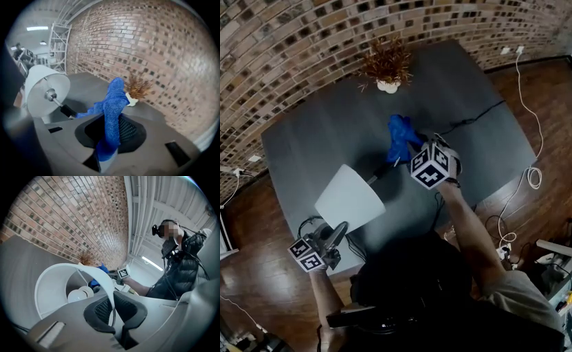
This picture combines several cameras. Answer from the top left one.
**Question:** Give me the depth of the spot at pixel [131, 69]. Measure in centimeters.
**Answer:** approximately 57.2 centimeters

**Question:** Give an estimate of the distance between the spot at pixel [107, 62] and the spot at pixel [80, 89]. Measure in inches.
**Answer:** approximately 20.6 inches

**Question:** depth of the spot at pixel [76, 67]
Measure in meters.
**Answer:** approximately 1.165 meters

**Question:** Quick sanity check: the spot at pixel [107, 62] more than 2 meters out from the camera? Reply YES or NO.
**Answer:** NO

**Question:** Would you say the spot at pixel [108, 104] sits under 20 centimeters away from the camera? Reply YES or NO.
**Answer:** YES

